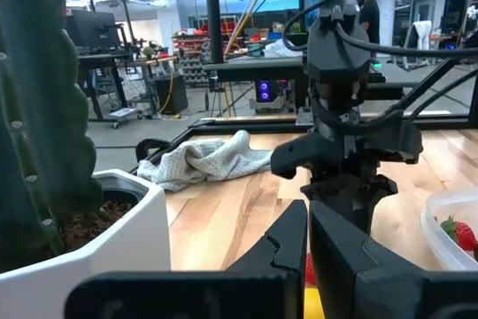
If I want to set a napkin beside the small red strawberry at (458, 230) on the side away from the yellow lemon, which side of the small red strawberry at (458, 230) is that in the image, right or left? right
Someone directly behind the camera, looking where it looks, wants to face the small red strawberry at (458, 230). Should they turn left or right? right
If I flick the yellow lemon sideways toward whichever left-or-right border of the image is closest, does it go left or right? right
